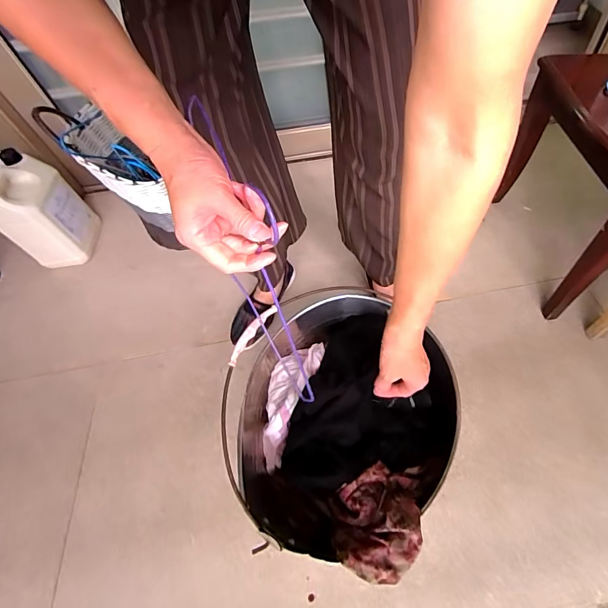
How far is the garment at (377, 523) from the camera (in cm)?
45.3
